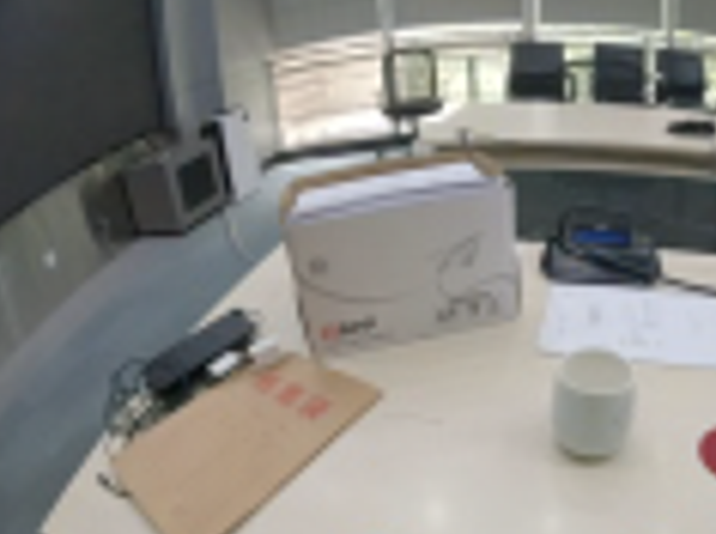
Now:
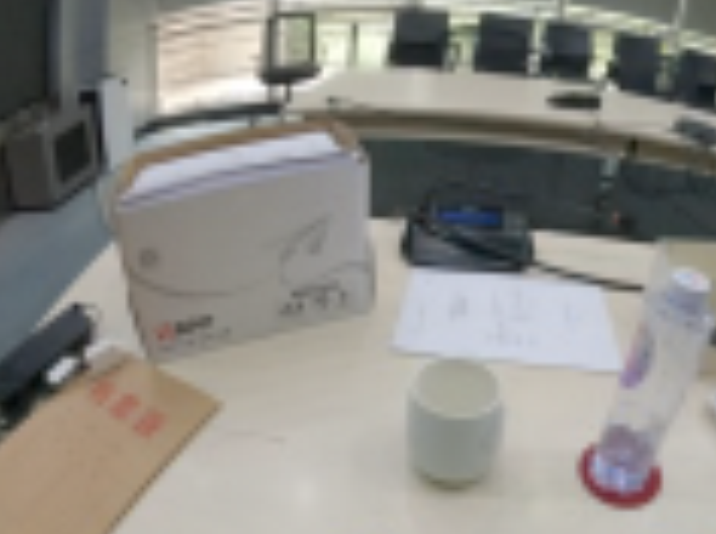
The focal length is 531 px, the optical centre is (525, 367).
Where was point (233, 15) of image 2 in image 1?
[349, 51]
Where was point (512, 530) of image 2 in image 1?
[640, 498]
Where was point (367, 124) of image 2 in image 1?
[499, 154]
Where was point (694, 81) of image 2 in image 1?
out of view
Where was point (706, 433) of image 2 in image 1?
out of view
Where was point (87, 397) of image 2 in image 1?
[252, 386]
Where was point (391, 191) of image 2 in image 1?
[531, 216]
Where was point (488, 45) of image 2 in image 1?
[604, 75]
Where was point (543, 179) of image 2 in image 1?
[666, 204]
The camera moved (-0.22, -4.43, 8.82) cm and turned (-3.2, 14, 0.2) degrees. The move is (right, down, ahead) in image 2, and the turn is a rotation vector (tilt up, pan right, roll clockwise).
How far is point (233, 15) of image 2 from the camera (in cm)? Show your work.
Match in image 1: (349, 51)
Lens distortion: too large to triangulate
Estimated depth ~ 350.8 cm
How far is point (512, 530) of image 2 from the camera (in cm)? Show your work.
Match in image 1: (640, 498)
Lens distortion: small
With the camera's turn undone = (640, 498) rotated by (3.2, -14, -0.2) degrees = (508, 464)
Shift in y = 464 - 530 = -66 px
Pixels from centre = 464 - 367 = 97 px
Depth = (focal length * move down - pixels from centre * move ahead) / shift = (531 * (-4.43) - 97 * 8.82) / (-66) = (-2352.33 - 855.54) / (-66) = -3207.87 / (-66) = 48.6 cm
